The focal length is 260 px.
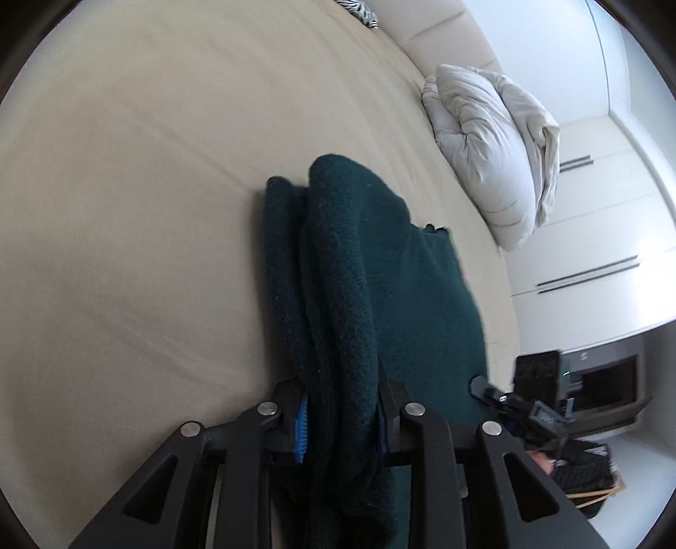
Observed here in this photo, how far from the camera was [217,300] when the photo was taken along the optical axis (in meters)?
0.091

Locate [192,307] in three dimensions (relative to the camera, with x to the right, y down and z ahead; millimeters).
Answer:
(-52, 5, 83)

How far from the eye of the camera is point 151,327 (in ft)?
0.228

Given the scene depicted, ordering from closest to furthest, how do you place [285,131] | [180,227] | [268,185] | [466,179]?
1. [180,227]
2. [268,185]
3. [285,131]
4. [466,179]

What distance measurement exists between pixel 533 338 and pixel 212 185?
7.155 feet

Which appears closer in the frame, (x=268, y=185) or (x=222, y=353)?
(x=222, y=353)

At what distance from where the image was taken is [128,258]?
6.7cm

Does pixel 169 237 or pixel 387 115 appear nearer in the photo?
pixel 169 237

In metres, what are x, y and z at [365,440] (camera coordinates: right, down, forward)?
(0.010, 0.052, 0.080)

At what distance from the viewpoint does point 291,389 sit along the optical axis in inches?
3.52

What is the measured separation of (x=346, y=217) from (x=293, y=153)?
0.249ft

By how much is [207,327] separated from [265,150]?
10.3 centimetres

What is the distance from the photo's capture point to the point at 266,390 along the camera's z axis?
3.90 inches

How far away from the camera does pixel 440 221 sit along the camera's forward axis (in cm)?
37.3

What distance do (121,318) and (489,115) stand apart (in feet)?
2.778

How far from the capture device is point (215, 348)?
86 millimetres

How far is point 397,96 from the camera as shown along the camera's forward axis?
0.453 metres

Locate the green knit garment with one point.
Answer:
(380, 270)
